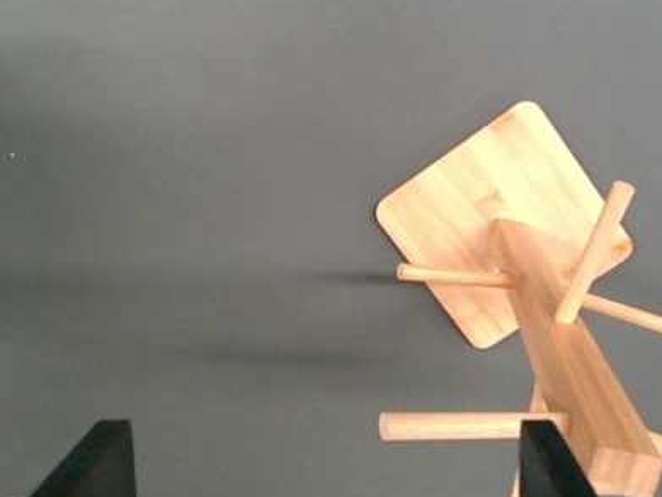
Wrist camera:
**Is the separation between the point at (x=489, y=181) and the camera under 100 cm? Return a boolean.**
True

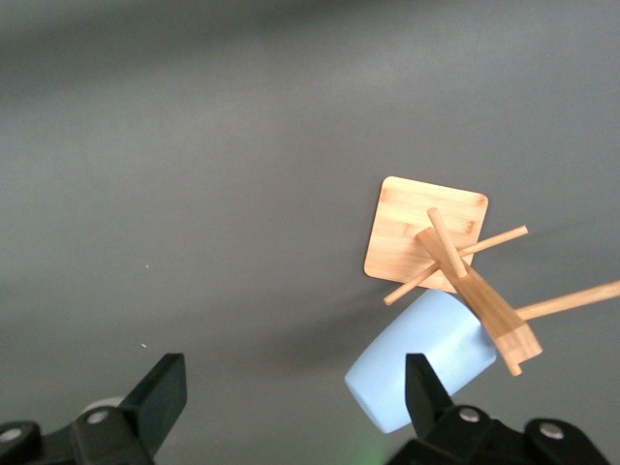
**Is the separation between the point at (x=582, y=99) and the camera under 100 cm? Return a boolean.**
True

